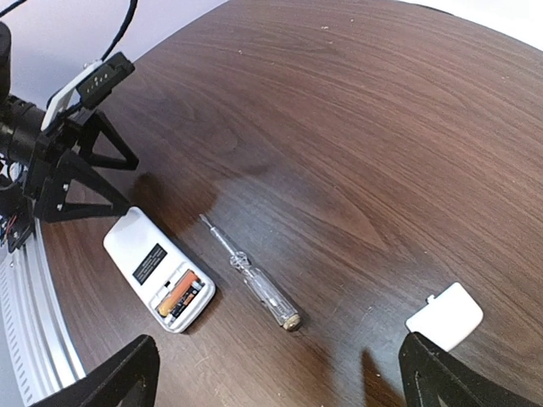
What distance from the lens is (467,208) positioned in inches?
7.76

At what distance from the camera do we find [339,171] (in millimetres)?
246

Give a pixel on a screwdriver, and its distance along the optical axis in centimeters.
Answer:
(252,275), 20.5 centimeters

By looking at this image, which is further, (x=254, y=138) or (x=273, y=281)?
(x=254, y=138)

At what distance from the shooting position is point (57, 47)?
429mm

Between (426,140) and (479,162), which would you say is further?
(426,140)

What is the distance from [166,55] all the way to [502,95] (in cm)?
56.2

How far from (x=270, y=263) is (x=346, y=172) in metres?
0.101

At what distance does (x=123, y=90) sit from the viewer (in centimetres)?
46.3

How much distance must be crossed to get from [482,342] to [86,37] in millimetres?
786

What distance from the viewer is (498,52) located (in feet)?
0.936

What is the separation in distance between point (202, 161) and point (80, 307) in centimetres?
20.7

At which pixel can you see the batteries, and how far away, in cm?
[181,298], 20.3 cm

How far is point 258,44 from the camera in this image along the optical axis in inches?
16.13

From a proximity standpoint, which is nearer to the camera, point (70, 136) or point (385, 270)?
point (385, 270)

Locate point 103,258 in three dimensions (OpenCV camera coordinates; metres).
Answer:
(-0.183, 0.060, 0.264)

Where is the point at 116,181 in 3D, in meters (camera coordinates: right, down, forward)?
(-0.197, -0.025, 0.320)

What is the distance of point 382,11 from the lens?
1.298 ft

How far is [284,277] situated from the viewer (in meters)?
0.209
